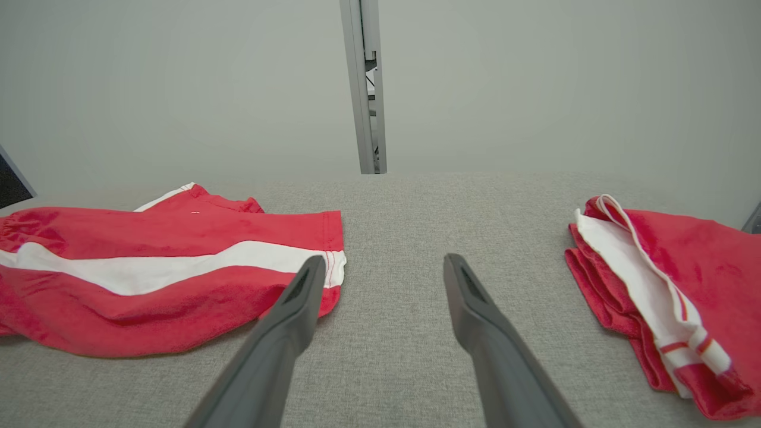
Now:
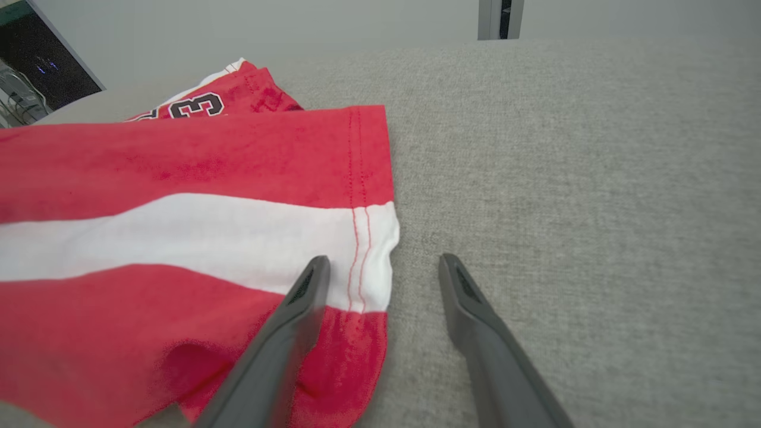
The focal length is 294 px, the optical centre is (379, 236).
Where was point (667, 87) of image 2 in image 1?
[409, 204]
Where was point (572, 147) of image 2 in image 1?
[357, 231]
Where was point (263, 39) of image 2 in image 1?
[198, 158]
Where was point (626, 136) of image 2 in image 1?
[380, 226]
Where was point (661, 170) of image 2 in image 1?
[387, 239]
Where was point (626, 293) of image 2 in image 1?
[357, 281]
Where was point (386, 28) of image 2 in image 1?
[296, 157]
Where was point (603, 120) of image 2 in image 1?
[374, 220]
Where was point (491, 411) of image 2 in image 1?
on the gripper
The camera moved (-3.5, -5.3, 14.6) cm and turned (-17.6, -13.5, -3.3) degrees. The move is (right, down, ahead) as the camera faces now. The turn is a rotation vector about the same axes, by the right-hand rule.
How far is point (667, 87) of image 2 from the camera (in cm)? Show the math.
Same point in image 1: (409, 204)
Lens distortion: too large to triangulate
Estimated depth ≈ 14.2 cm
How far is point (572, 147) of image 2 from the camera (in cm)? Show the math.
Same point in image 1: (357, 231)
Lens distortion: small
Without the rotation = (357, 231) rotated by (17.6, 13.5, 3.3) degrees = (431, 137)
Shift in x = 431 - 572 = -141 px
Pixels from centre = 431 - 379 = 52 px
Depth = (focal length · move right - pixels from centre · move ahead) / shift = (294 · (-3.5) - 52 · 14.6) / (-141) = (-1029 - 759.2) / (-141) = -1788.2 / (-141) = 12.7 cm
